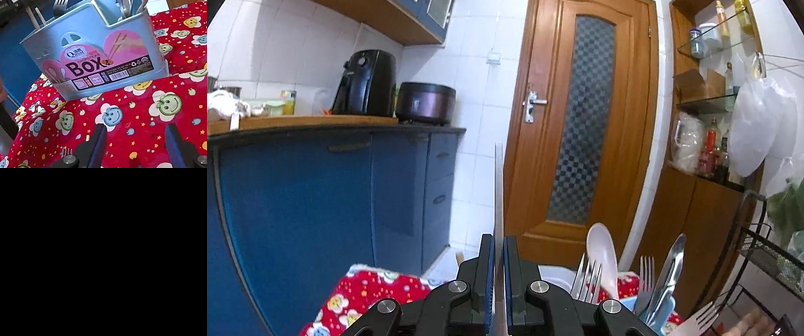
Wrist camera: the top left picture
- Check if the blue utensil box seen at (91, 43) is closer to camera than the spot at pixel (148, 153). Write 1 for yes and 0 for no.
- 0
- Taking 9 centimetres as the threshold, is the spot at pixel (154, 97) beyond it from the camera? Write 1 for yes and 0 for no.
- 1
